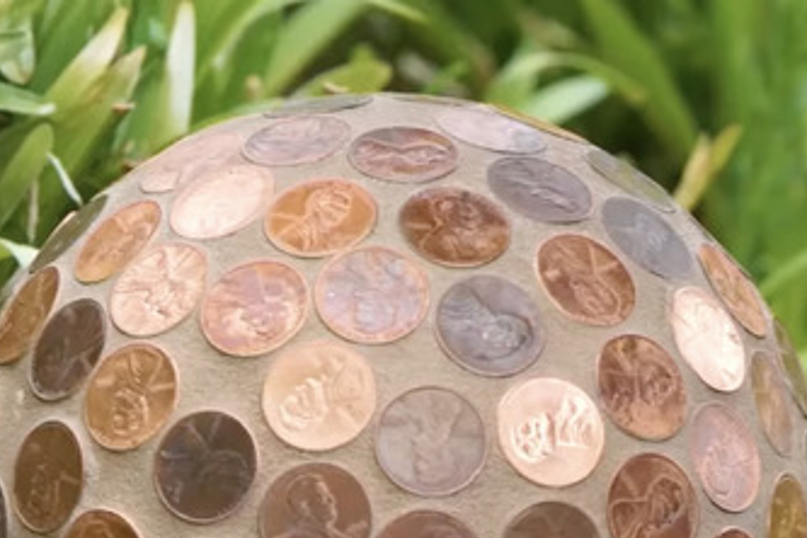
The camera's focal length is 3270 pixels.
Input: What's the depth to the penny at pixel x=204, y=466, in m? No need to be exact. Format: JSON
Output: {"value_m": 0.55}
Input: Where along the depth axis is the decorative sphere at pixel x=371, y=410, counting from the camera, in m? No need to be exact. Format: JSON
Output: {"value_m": 0.55}
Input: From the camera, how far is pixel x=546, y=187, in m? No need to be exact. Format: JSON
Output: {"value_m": 0.58}
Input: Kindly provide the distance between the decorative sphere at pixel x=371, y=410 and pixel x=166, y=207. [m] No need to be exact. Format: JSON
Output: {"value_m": 0.06}
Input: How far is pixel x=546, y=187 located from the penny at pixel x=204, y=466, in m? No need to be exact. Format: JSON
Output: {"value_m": 0.08}
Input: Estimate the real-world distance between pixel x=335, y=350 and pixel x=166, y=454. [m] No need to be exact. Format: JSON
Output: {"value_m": 0.03}
